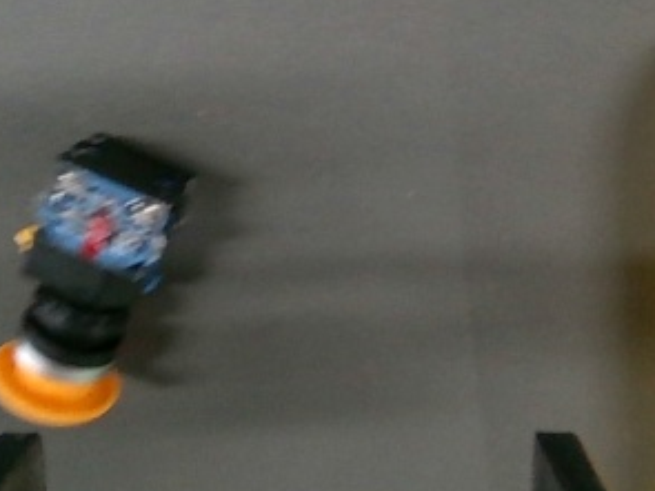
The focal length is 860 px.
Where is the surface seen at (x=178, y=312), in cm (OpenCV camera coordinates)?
(-4.7, 2.1, 27.6)

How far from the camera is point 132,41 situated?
24.2 centimetres

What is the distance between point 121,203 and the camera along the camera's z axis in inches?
9.20

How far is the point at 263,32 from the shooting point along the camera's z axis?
23.7cm

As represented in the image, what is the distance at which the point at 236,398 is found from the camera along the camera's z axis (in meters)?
0.286

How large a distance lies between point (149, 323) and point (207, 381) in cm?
2.7

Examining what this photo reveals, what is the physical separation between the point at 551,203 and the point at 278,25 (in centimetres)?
9.3

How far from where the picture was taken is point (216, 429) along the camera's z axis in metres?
0.292

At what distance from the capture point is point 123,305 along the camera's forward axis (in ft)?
0.830

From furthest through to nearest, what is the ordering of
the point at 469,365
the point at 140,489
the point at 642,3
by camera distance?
1. the point at 140,489
2. the point at 469,365
3. the point at 642,3

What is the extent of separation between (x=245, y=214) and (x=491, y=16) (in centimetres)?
9.2

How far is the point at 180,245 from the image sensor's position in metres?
0.266

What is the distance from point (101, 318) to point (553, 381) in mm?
138

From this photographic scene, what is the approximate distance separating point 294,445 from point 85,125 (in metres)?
0.124

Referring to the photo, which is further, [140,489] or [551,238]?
[140,489]

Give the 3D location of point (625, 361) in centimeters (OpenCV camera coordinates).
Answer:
(9.0, 3.5, 26.4)

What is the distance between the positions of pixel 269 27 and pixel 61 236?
0.082 meters

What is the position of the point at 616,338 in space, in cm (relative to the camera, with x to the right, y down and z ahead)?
(8.7, 2.8, 26.2)

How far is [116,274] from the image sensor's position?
9.49 inches

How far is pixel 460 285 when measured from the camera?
10.26 inches

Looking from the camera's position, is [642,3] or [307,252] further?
[307,252]

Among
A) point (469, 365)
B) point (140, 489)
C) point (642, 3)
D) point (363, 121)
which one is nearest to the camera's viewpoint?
point (642, 3)
